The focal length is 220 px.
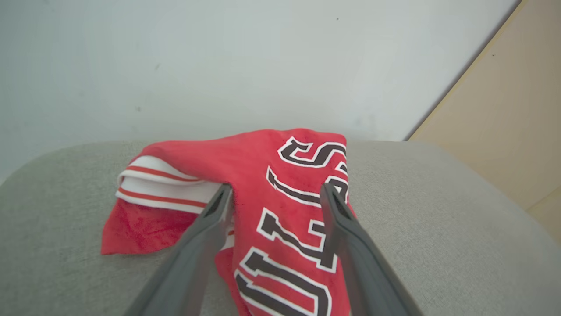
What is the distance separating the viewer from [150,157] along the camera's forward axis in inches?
4.95

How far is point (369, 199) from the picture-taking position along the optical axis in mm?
260

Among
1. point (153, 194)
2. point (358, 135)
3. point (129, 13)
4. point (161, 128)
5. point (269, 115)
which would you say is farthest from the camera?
point (358, 135)

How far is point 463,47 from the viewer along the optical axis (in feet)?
2.135

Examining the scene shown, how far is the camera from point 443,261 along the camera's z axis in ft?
0.700

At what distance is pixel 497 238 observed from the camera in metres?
0.271

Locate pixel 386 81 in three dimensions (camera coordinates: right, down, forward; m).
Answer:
(0.331, -0.286, 0.642)

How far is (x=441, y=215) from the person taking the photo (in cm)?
27.9

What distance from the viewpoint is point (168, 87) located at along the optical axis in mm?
425

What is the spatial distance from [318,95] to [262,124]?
177 millimetres

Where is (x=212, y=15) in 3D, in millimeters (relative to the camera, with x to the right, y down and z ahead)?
(-117, -284, 370)

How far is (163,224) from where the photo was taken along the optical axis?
142 millimetres

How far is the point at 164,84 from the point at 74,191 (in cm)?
31.6

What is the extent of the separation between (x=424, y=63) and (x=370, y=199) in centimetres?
63.4

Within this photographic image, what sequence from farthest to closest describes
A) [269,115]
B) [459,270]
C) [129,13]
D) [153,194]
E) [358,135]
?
[358,135] → [269,115] → [129,13] → [459,270] → [153,194]

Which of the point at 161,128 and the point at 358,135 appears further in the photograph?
the point at 358,135

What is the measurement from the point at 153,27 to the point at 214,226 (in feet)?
1.377

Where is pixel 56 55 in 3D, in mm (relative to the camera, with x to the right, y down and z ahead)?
(-350, -188, 313)

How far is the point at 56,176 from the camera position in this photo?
18.6 centimetres

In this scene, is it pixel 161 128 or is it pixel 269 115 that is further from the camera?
pixel 269 115

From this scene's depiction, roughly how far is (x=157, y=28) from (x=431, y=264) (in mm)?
512

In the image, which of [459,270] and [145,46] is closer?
[459,270]

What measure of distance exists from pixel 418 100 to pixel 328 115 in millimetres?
385
